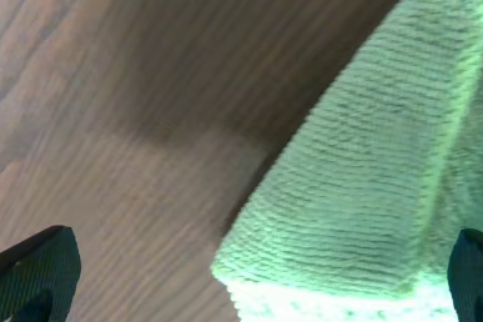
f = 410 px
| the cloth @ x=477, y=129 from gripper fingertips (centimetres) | 6.0 |
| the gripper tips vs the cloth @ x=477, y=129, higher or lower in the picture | lower |
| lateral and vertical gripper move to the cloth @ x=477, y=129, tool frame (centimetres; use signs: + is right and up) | (5.3, 2.4) |
